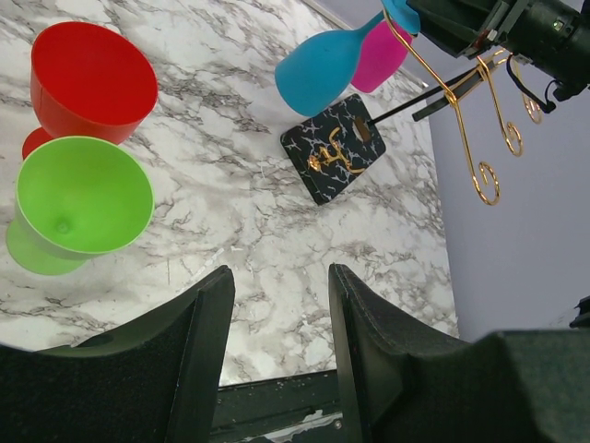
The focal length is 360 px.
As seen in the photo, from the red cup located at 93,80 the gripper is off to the right.
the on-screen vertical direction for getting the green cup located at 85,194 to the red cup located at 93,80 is up
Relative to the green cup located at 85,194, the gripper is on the right.
